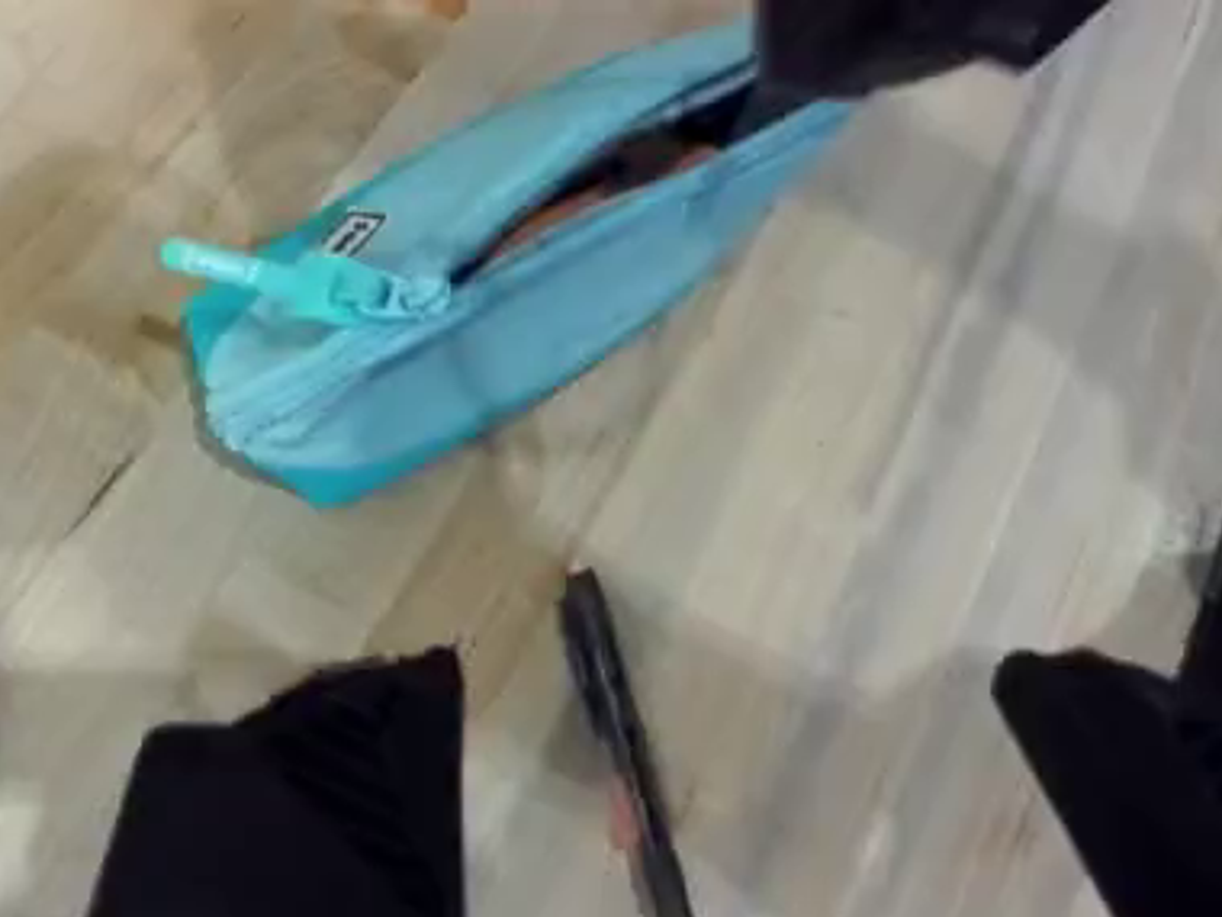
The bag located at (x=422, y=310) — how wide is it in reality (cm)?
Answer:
8
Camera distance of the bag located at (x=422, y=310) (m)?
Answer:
0.29
